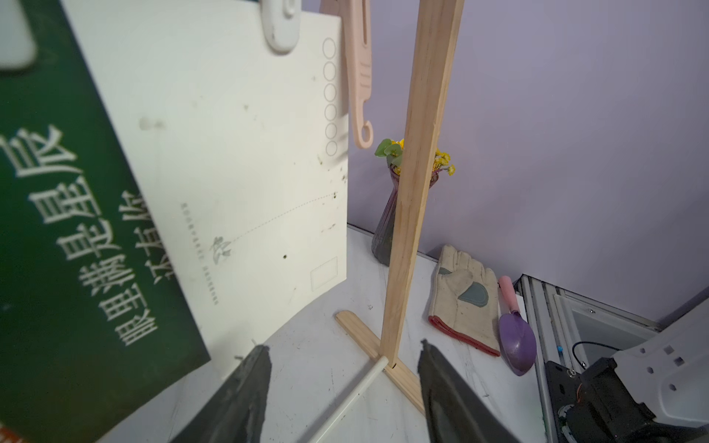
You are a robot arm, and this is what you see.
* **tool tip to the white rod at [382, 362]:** 34.6 centimeters
